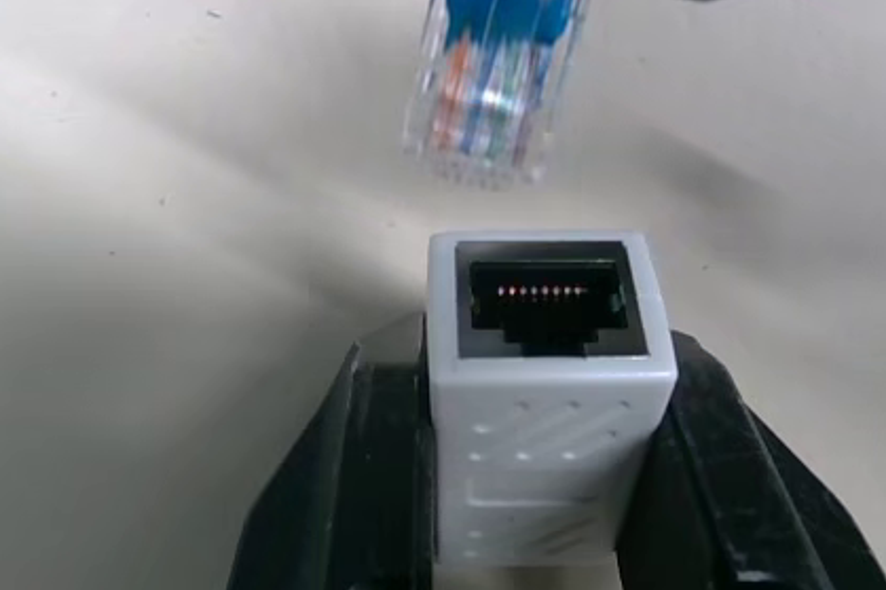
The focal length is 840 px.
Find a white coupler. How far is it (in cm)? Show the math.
Location: (540, 413)
Opposite edges: (430, 402), (671, 392)
Apparent size = sqrt((671 - 430)^2 + (402 - 392)^2) = 241 px
Real size: about 2.1 cm
Depth = focal length * real size / apparent size = 840 * 2.1 / 241 = 7.3 cm
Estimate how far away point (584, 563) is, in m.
0.090
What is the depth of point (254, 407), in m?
0.102
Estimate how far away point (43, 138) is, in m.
0.117
